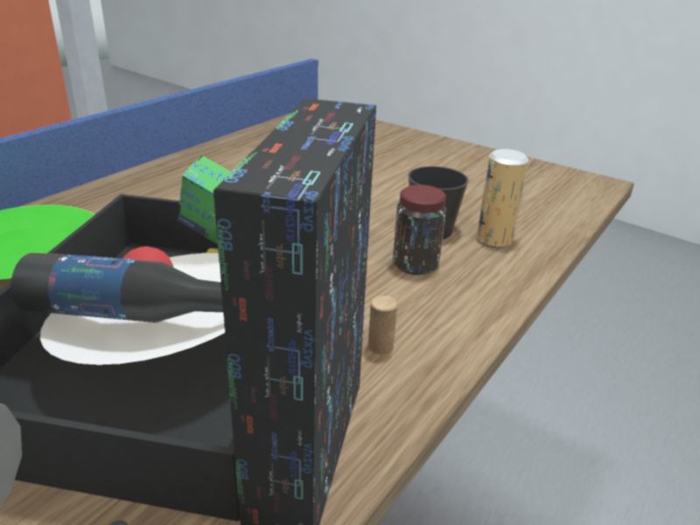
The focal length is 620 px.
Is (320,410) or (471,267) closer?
(320,410)

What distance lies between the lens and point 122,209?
82.8cm

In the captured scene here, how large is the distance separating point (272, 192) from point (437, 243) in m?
0.498

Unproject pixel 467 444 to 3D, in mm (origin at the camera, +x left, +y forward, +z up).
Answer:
(-319, 1669, -494)

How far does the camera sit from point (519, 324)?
0.734m

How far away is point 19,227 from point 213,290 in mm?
468

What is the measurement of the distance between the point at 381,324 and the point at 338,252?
26.2 centimetres

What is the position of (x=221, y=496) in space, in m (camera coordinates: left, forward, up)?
(0.099, 0.476, -0.181)

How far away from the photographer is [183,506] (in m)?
0.491

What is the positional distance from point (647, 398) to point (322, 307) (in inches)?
70.06

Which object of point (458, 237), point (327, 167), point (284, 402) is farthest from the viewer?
point (458, 237)

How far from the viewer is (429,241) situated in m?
0.792

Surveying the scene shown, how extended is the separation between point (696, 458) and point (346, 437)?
1.480m

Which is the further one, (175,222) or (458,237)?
(458,237)

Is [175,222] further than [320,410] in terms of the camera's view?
Yes

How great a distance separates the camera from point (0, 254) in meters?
0.821

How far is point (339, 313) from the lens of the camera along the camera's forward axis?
44.5cm

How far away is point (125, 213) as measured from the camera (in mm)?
839

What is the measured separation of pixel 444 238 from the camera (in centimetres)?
91.4

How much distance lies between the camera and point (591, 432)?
1.725 m

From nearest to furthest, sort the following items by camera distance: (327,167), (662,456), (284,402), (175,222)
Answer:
1. (327,167)
2. (284,402)
3. (175,222)
4. (662,456)

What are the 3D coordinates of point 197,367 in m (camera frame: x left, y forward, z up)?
(0.159, 0.641, -0.109)

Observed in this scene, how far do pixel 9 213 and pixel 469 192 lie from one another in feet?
2.381
